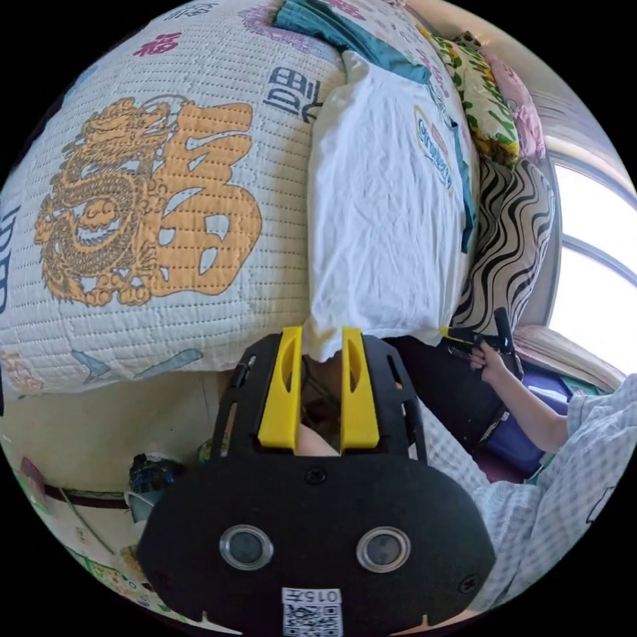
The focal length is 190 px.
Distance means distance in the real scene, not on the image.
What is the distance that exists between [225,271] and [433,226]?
420 millimetres

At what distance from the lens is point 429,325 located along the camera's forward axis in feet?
1.672

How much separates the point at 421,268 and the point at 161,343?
17.10 inches

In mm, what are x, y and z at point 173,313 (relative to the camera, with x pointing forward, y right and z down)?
(132, -117, -5)

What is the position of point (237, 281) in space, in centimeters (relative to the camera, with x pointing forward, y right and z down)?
(16.1, -7.2, -3.3)

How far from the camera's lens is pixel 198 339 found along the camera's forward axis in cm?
15.2

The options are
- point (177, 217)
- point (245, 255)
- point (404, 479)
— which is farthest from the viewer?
point (245, 255)

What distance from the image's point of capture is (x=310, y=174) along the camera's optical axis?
167 millimetres

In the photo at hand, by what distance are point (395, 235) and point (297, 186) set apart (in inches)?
7.11

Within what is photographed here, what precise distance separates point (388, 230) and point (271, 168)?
18.7cm

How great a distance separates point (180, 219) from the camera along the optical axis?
0.117 m

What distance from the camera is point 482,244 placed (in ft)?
2.545

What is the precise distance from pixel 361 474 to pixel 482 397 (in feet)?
3.137

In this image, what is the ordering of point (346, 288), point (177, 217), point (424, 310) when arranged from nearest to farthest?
point (177, 217) → point (346, 288) → point (424, 310)

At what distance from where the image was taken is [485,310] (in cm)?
66.2

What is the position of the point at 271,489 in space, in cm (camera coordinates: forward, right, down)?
(4.0, -1.3, 4.7)

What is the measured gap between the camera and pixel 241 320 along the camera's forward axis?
0.174 metres

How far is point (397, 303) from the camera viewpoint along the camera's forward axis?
1.115 feet

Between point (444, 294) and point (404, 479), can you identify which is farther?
point (444, 294)

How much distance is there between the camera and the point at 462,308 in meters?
0.736

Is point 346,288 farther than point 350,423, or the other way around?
point 346,288

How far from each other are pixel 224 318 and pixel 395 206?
280 mm
